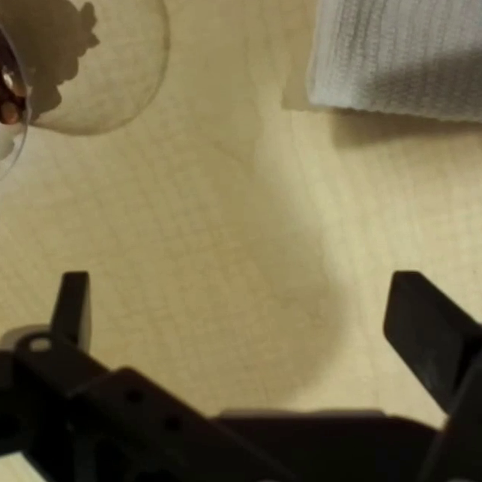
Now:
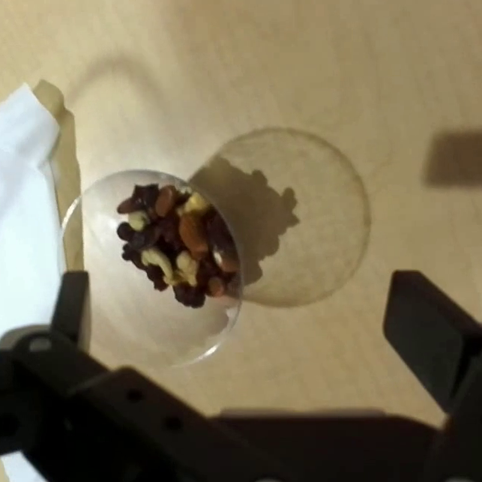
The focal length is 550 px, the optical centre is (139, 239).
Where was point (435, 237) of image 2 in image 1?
[229, 63]
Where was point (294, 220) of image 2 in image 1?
[94, 41]
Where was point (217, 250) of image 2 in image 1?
[6, 72]
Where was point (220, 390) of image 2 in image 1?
[22, 221]
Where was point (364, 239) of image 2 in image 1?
[163, 63]
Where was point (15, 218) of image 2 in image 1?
out of view
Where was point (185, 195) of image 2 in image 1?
out of view
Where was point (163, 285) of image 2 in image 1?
out of view
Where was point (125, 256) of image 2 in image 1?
out of view
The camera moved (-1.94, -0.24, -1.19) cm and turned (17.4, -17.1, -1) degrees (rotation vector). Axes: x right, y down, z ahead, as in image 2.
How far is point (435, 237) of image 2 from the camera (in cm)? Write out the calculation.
Same point in image 1: (229, 63)
Lens distortion: small
Without the rotation = (229, 63) rotated by (-17.4, 17.1, 1) degrees = (405, 232)
Parallax in x = 405 − 435 = -30 px
Pixels from centre = 405 − 139 = 266 px
Depth = (focal length × move right − pixels from centre × move ahead) ÷ parallax = (550 × (-1.94) − 266 × (-1.19)) ÷ (-30) = (-1067 − (-316.54)) ÷ (-30) = -750.46 ÷ (-30) = 25.0 cm
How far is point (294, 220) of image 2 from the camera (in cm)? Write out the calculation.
Same point in image 1: (94, 41)
Lens distortion: small
Without the rotation = (94, 41) rotated by (-17.4, 17.1, 1) degrees = (261, 216)
Parallax in x = 261 − 294 = -33 px
Pixels from centre = 261 − 139 = 122 px
Depth = (focal length × move right − pixels from centre × move ahead) ÷ parallax = (550 × (-1.94) − 122 × (-1.19)) ÷ (-33) = (-1067 − (-145.18)) ÷ (-33) = -921.82 ÷ (-33) = 27.9 cm
